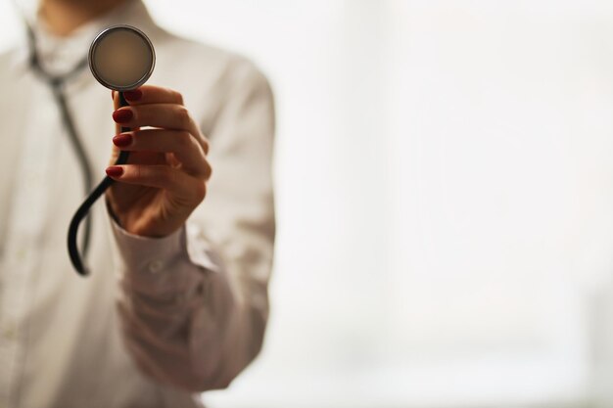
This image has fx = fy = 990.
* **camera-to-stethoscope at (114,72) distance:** 68.1 centimeters
